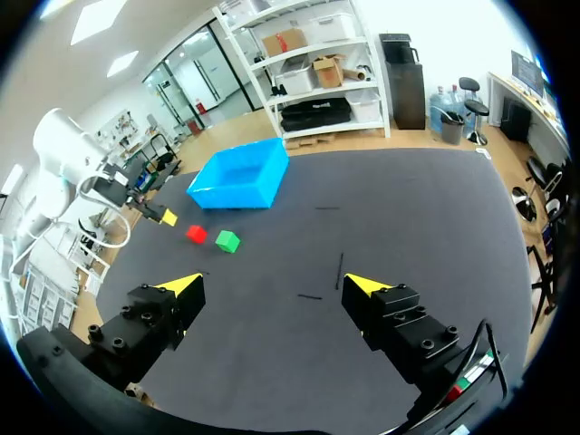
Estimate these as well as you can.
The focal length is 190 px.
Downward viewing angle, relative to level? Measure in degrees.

47 deg

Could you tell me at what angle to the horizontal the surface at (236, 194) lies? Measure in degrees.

89 deg

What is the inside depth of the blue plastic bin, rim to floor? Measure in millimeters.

72 mm

